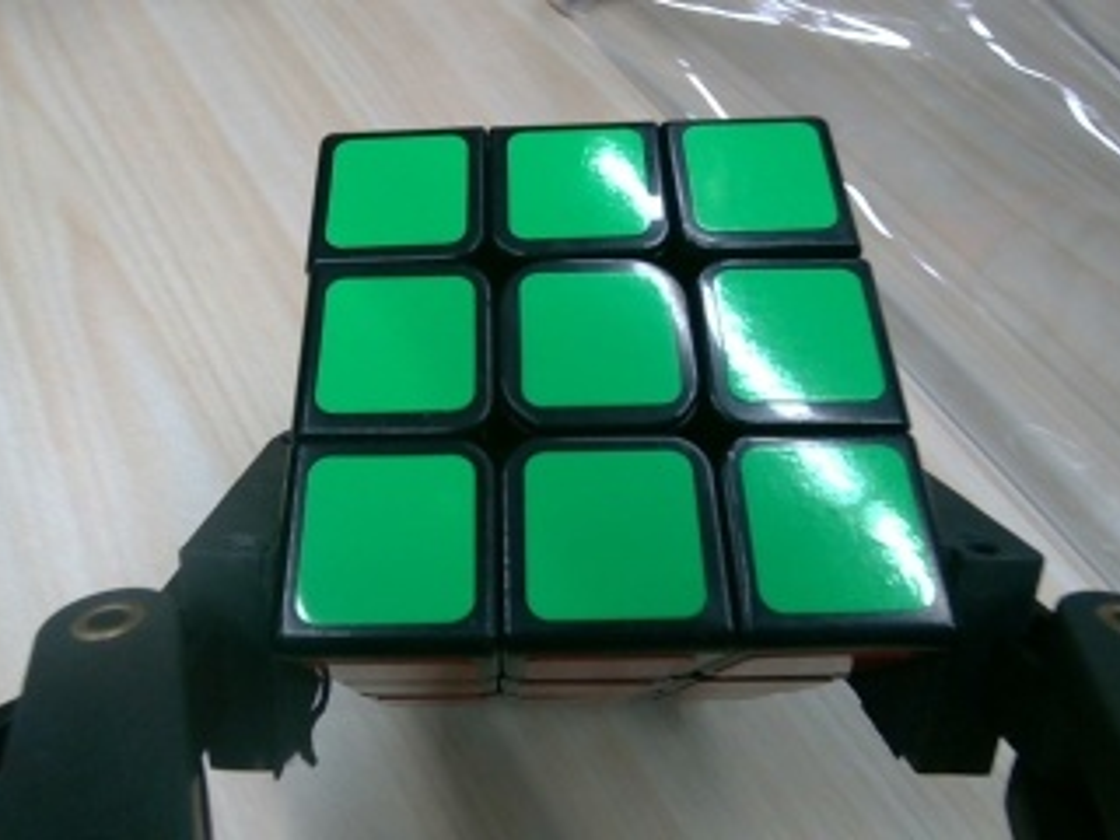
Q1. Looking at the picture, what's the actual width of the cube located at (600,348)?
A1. 0.6 inches.

